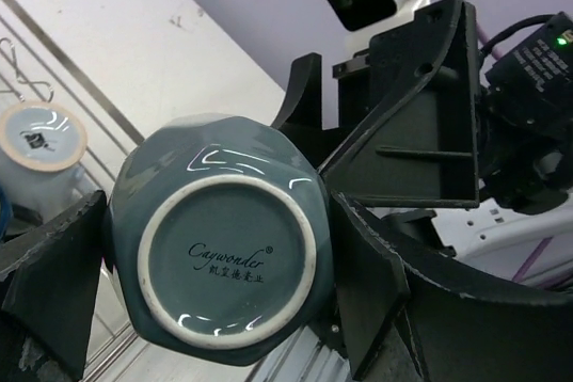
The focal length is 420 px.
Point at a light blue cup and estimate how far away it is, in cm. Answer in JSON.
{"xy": [218, 223], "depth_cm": 10.6}
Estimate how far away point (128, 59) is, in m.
0.607
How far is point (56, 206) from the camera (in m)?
0.346
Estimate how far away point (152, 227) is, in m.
0.101
